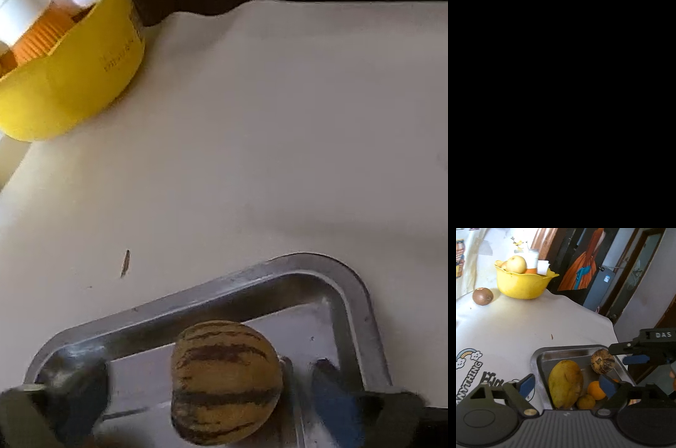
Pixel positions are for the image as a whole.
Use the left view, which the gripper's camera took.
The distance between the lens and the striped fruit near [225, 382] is 0.174 meters.
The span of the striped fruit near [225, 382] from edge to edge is 0.045 meters.
